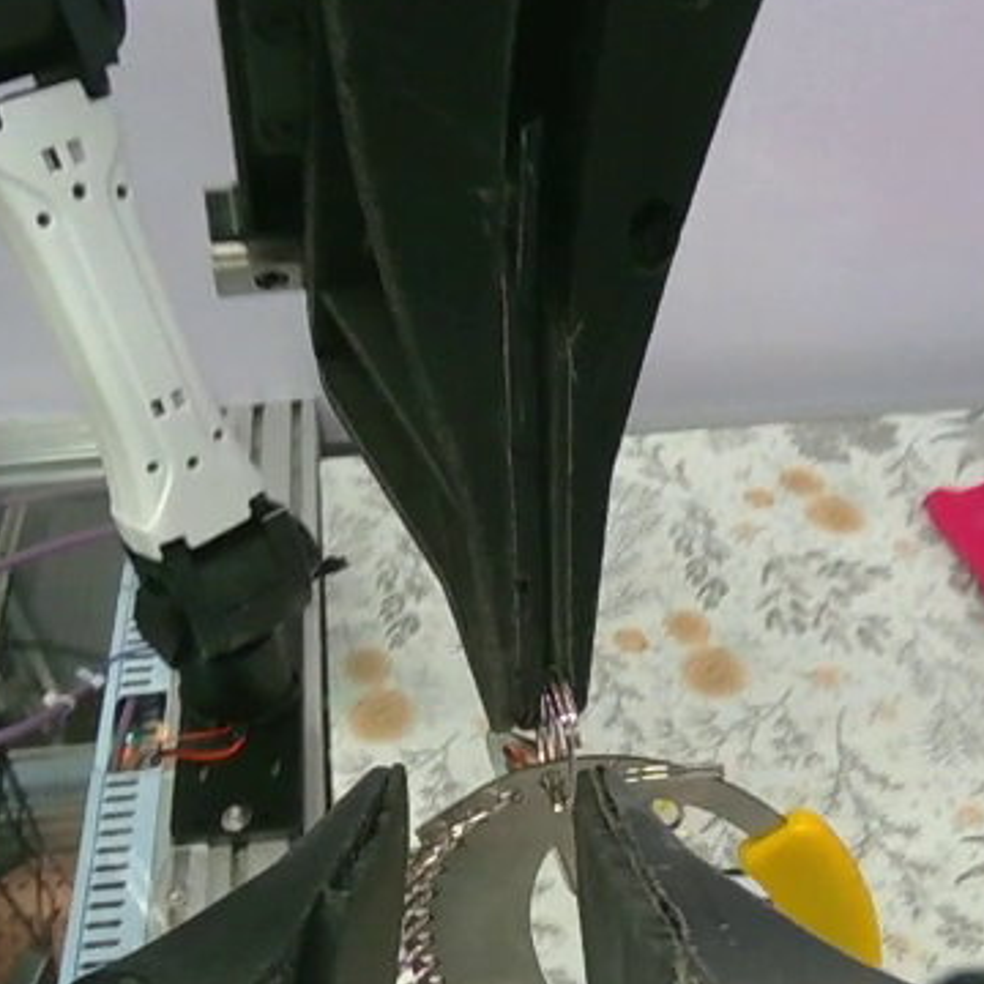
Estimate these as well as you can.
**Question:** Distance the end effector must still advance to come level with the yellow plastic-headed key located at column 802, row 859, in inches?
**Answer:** About 0.5 inches, forward only.

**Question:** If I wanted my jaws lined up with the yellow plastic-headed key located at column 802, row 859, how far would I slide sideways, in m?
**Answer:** 0.055 metres to the right, roughly.

